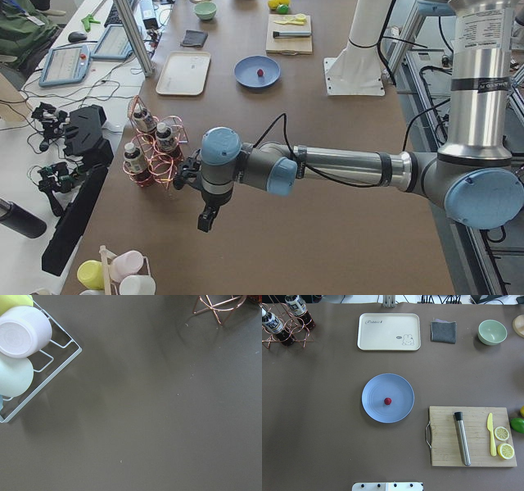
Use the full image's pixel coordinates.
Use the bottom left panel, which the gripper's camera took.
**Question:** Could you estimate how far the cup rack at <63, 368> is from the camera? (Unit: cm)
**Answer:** 40.3cm.

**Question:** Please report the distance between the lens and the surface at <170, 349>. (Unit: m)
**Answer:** 0.389m.

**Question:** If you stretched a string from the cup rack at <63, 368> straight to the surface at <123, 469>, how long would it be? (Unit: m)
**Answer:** 0.243m.

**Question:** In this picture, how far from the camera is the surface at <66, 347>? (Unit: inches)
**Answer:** 16.1in.

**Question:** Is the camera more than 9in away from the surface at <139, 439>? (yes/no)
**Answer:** Yes.

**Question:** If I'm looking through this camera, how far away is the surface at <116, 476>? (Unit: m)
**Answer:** 0.367m.

